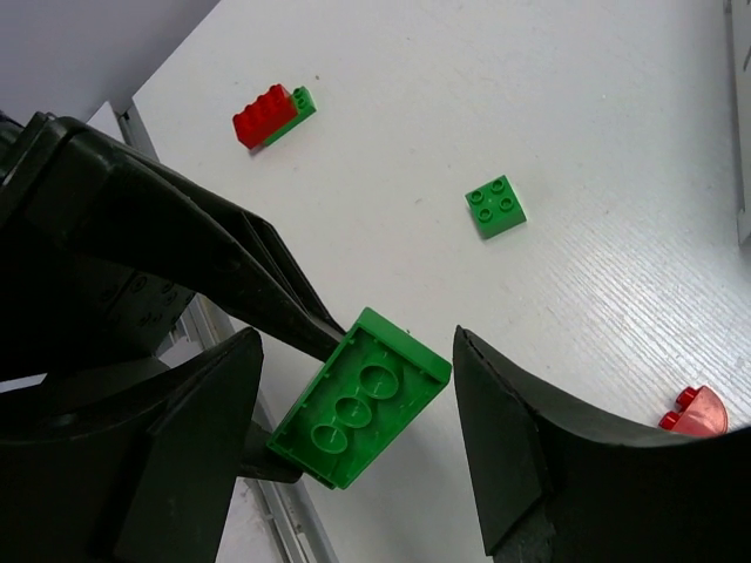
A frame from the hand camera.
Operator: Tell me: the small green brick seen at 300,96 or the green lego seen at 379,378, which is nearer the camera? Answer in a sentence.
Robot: That would be the green lego.
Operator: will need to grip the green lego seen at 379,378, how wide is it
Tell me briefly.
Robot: Close to 3.2 centimeters.
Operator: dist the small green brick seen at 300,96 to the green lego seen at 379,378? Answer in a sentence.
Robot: My estimate is 39.6 centimeters.
